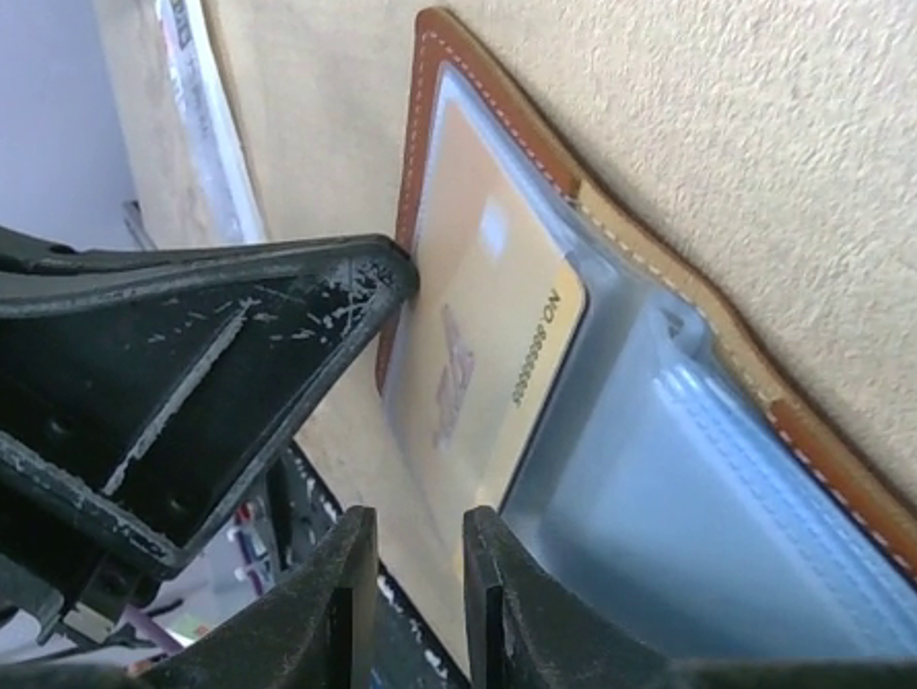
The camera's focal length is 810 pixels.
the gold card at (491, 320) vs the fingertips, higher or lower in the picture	Higher.
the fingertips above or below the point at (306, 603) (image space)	Above.
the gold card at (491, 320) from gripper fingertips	39mm.
